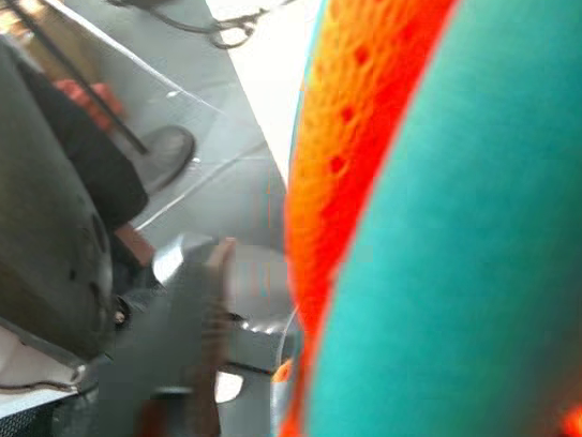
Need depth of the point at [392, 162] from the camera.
Around 4.6cm

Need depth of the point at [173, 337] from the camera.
Around 6.5cm

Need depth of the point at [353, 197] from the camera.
Around 5.9cm

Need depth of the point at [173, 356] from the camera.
Around 6.1cm

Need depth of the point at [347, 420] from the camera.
Around 5.6cm

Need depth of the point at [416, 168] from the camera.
Around 4.5cm

